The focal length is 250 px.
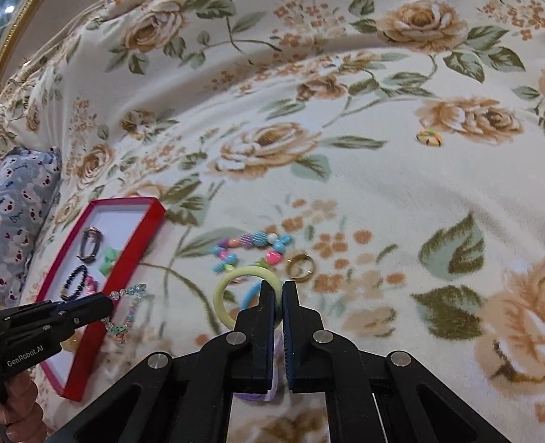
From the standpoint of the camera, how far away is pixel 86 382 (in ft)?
0.598

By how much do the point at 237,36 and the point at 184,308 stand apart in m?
0.505

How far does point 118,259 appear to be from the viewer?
253 millimetres

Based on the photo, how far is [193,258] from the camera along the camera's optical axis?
250 mm

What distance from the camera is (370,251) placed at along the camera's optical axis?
18.1 cm

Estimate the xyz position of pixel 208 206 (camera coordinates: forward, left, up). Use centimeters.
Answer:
(29.5, 7.7, 1.8)

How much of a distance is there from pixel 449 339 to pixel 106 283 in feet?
1.047

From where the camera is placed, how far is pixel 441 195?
0.182 metres

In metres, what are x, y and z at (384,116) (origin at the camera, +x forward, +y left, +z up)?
(0.277, -0.141, 0.132)

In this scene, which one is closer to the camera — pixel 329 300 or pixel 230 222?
pixel 329 300

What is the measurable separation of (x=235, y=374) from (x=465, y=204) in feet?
0.678

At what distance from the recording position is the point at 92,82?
46.5cm

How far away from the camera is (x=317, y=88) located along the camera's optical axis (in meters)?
0.373

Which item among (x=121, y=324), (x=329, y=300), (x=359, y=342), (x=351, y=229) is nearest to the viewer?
(x=359, y=342)

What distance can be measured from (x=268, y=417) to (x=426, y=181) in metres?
0.226

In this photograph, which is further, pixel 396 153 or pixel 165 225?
pixel 165 225

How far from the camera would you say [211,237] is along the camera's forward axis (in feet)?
0.851

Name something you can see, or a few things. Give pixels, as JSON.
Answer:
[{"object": "box", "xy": [104, 269]}, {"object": "patterned pillow", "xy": [19, 204]}, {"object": "pale yellow ring", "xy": [221, 287]}, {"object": "small multicoloured ring", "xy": [430, 139]}]
